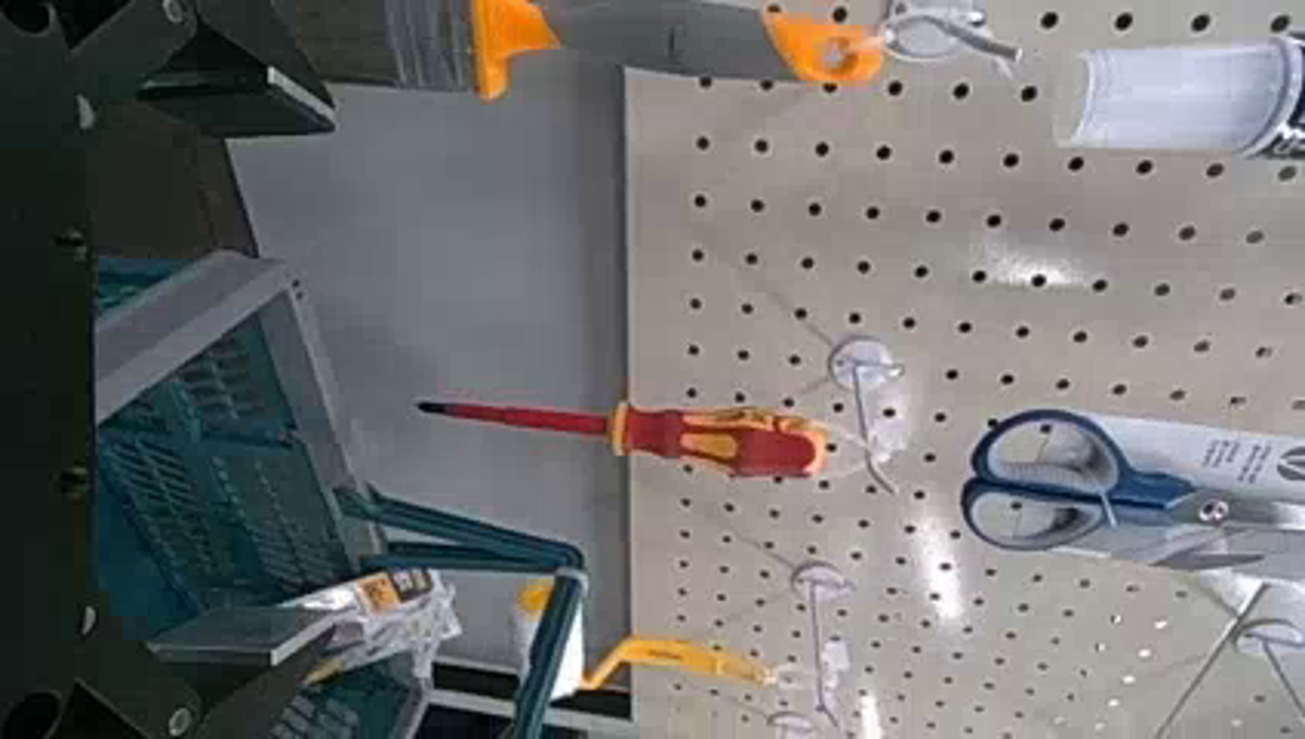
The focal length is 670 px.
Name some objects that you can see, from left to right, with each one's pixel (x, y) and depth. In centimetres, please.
- teal plastic basket: [210, 497], 34.2 cm
- clear plastic package: [380, 617], 36.3 cm
- orange and gray putty knife: [426, 44], 24.3 cm
- white cylindrical container: [530, 605], 40.0 cm
- yellow-handled paint roller: [687, 657], 41.8 cm
- red screwdriver: [752, 441], 30.4 cm
- white metal pegboard hook: [860, 364], 37.3 cm
- blue-handled scissors: [1091, 484], 28.9 cm

